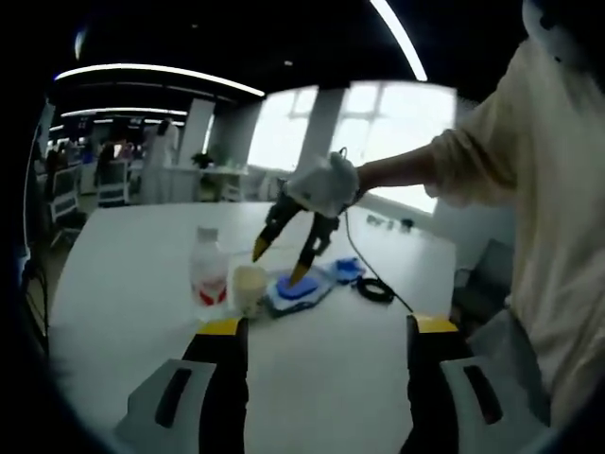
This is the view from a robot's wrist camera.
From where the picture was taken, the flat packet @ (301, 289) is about 0.443 m away.
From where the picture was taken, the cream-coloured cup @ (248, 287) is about 0.300 m away.
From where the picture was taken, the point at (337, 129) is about 2.838 m away.
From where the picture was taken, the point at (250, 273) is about 0.330 m away.
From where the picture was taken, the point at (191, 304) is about 0.307 m away.
